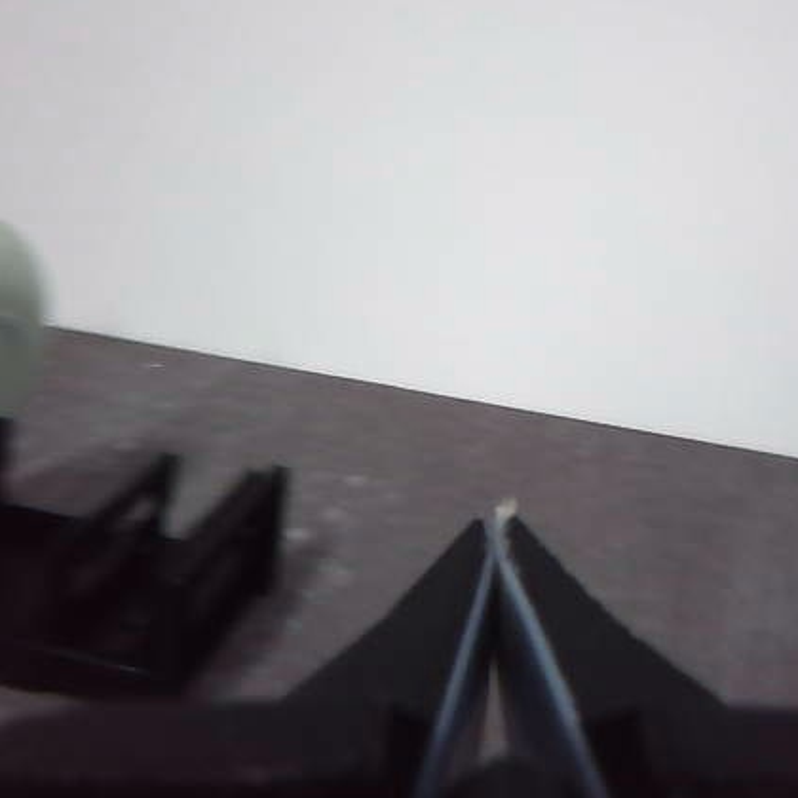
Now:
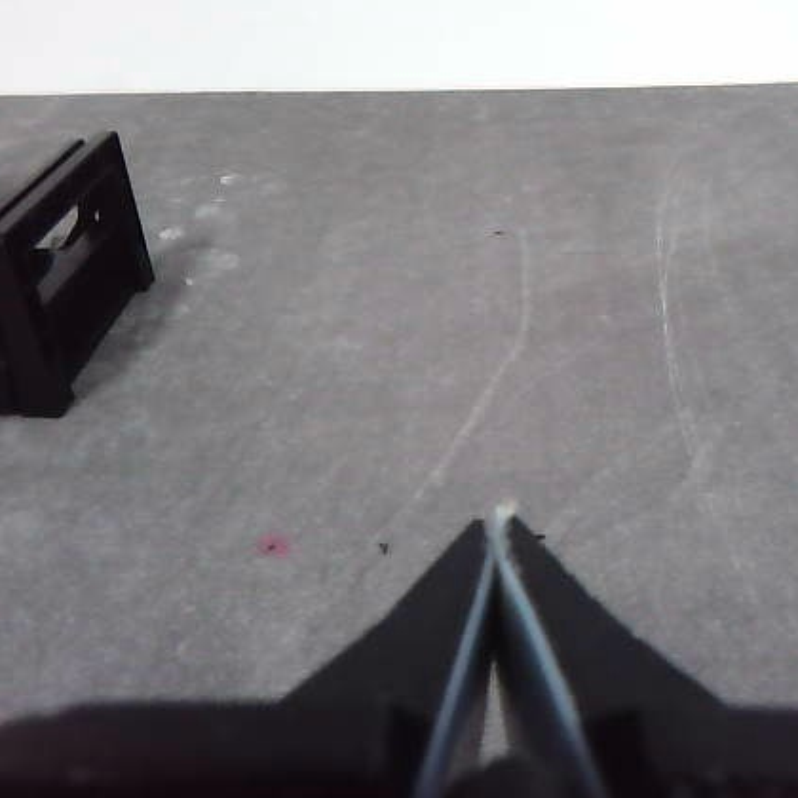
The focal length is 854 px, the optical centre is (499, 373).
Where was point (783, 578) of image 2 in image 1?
out of view
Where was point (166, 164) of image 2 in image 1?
[306, 453]
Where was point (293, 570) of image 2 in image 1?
out of view
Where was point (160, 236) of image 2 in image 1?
[288, 536]
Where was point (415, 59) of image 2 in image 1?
[534, 388]
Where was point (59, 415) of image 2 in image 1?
hidden
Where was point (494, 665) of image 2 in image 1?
on the gripper
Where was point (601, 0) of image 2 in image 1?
[706, 372]
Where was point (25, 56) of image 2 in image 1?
[213, 325]
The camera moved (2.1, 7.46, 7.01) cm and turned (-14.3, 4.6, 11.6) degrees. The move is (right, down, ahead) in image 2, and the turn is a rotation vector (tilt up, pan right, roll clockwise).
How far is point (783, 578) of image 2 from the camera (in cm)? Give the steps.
Match in image 1: out of view, so can't triangulate
Depth ≈ 28.2 cm
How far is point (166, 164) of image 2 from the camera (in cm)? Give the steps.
Match in image 1: (306, 453)
Lens distortion: small
With the camera's turn undone = (306, 453) rotated by (14.3, -4.6, -11.6) degrees = (231, 285)
Disparity in y = 285 - 164 = 121 px
Pixels from centre = 285 - 373 = -88 px
Depth = (focal length · move down - pixels from centre · move ahead) / disparity = (854 · 7.46 - (-88) · 7.01) / 121 = (6370.84 - (-616.88)) / 121 = 6987.72 / 121 = 57.7 cm
